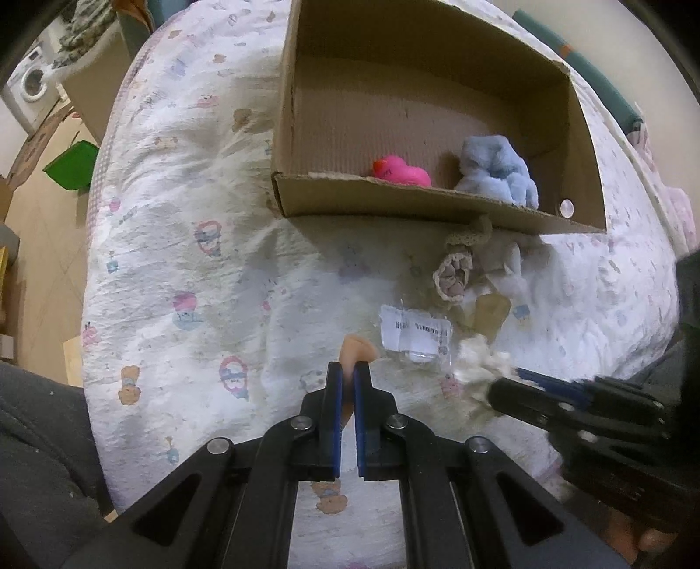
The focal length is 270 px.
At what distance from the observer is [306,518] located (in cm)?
12.5

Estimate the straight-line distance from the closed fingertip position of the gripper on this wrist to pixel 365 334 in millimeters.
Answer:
51

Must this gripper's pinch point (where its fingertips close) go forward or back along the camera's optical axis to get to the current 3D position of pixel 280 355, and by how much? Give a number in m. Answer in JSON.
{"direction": "forward", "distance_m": 0.028}

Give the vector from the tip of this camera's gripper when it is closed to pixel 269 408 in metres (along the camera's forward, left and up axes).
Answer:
(0.015, 0.046, -0.031)

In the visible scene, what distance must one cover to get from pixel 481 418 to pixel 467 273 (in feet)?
0.353

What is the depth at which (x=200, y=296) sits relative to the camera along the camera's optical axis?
0.164 metres

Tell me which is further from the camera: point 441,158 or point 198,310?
point 441,158

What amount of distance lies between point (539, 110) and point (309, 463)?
37.9cm

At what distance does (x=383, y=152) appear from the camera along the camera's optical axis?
20.7 centimetres

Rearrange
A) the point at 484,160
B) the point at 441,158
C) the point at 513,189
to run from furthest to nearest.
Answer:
the point at 441,158 > the point at 484,160 > the point at 513,189

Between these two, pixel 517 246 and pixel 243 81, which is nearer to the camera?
pixel 517 246

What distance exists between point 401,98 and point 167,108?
23.8cm

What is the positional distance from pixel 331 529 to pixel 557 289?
283 millimetres

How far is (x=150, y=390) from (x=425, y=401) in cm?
18.8

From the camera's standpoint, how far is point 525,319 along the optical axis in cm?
20.2

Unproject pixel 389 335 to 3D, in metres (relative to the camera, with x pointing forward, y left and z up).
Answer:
(0.167, -0.027, -0.024)

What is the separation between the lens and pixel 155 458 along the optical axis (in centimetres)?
12.1

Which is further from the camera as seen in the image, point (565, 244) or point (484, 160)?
point (565, 244)

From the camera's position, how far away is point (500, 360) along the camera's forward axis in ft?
0.462

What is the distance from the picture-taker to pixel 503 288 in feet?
0.581

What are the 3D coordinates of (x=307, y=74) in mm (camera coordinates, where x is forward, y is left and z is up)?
(187, 37, 210)

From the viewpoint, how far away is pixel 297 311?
0.553ft

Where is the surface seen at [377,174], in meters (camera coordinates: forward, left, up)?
(0.189, -0.023, 0.094)

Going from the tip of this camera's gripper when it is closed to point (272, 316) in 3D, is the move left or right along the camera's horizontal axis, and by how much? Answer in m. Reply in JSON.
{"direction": "left", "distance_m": 0.047}

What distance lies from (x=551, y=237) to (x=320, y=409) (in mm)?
297

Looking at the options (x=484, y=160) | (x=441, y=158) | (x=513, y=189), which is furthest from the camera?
(x=441, y=158)

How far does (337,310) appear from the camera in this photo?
0.581 feet
